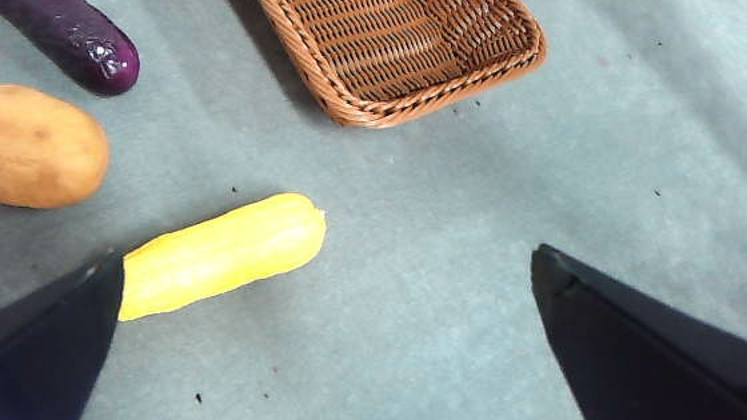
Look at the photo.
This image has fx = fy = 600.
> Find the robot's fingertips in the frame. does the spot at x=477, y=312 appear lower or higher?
lower
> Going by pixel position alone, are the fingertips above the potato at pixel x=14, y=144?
no
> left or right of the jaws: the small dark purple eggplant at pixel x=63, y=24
left
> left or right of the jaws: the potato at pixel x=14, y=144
left
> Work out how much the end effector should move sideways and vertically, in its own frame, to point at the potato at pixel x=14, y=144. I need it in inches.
6.1 left, then 1.3 down
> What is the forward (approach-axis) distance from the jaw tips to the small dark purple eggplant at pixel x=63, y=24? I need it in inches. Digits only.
10.0
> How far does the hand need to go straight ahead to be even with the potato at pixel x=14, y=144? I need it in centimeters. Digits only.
16.7
